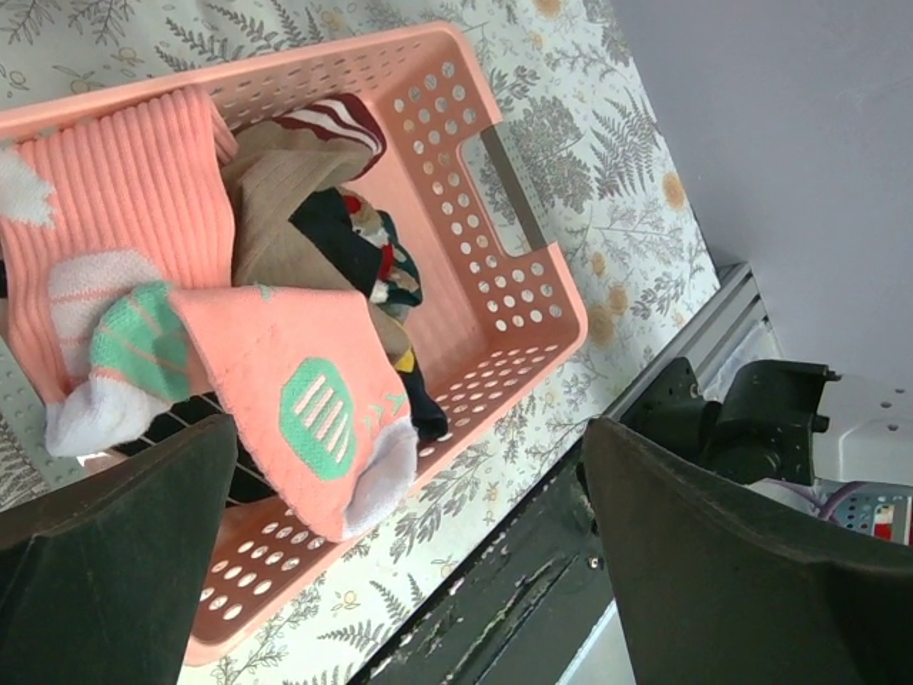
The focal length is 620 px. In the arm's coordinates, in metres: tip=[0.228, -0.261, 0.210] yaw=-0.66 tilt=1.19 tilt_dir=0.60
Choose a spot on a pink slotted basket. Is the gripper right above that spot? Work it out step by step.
Pink slotted basket: at (527, 230)
Where the gripper would land: (247, 445)
Gap right in the picture ≈ 0.184 m
Gap up in the picture ≈ 0.141 m
Picture right, in the arm's axes = (cos(yaw), sin(yaw)) = (cos(-0.66), sin(-0.66)) = (0.790, -0.613)
Picture up, in the arm's axes = (-sin(yaw), cos(yaw)) = (0.613, 0.790)
Move = gap right * picture right + gap up * picture up = 0.184 * (0.790, -0.613) + 0.141 * (0.613, 0.790) = (0.232, -0.001) m
New position = tip + move = (0.228, -0.261) + (0.232, -0.001) = (0.460, -0.262) m
Distance to move = sqrt(0.232^2 + (-0.001)^2) = 0.232 m
Lined up (within 0.02 m)? 0.232 >= 0.02, so no
